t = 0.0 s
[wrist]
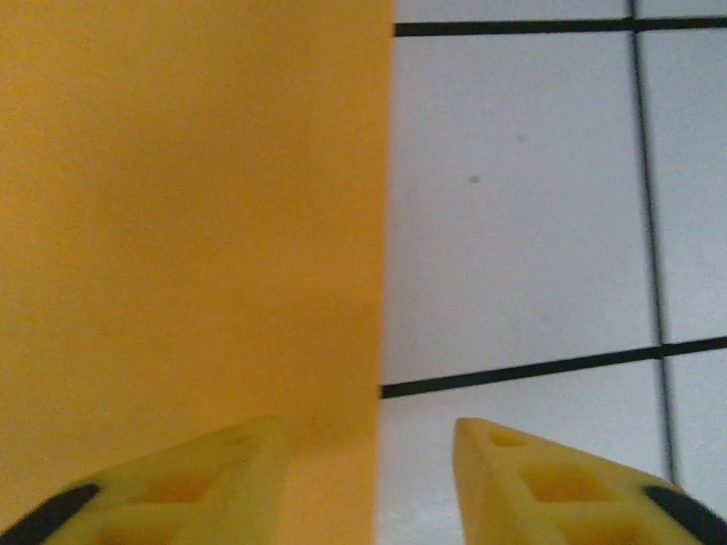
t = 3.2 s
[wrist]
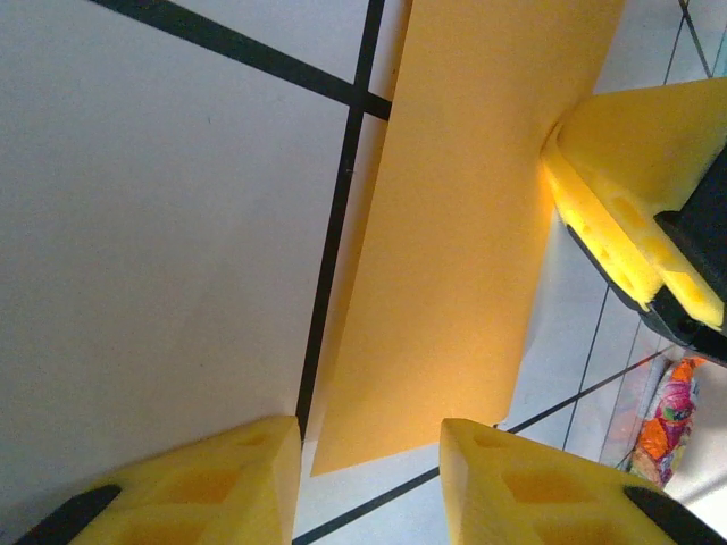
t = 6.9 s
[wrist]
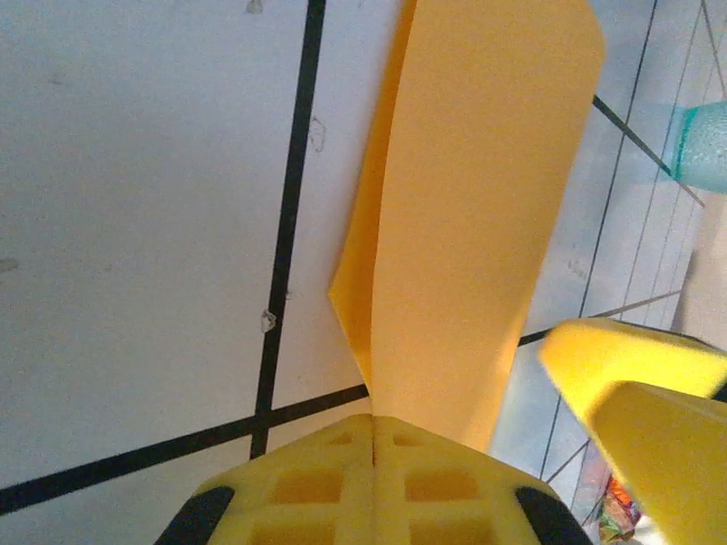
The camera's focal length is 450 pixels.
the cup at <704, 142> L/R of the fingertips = right
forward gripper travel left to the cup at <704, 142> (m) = 0.242
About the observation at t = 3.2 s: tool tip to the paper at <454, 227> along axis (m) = 0.043
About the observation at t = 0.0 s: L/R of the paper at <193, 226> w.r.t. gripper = left
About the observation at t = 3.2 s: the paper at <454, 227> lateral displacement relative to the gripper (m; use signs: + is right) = 0.023
